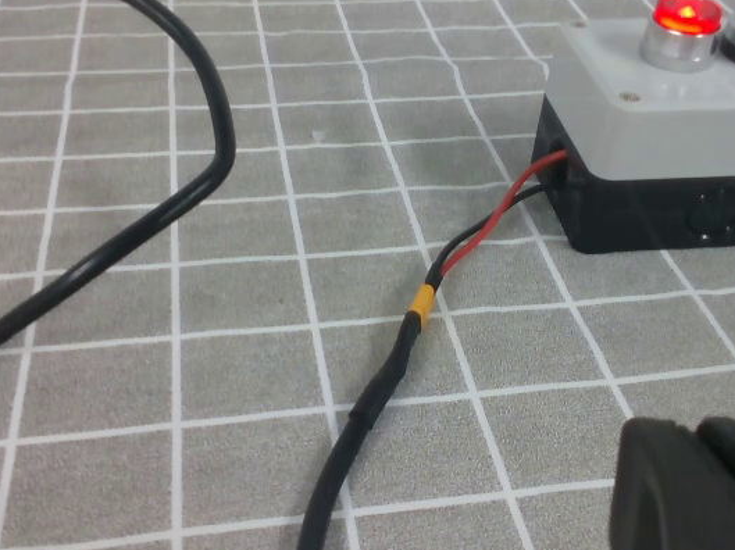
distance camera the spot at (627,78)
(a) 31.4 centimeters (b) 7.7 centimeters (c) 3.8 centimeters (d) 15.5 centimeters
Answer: a
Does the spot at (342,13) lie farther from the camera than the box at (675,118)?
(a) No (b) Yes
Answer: b
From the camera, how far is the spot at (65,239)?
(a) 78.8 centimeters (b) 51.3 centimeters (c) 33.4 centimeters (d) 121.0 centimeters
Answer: c
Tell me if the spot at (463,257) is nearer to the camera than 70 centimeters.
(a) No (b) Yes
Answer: b
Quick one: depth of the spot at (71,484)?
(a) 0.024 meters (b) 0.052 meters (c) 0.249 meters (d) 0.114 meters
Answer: c
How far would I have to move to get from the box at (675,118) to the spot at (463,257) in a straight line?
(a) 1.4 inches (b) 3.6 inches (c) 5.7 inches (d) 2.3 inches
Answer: b
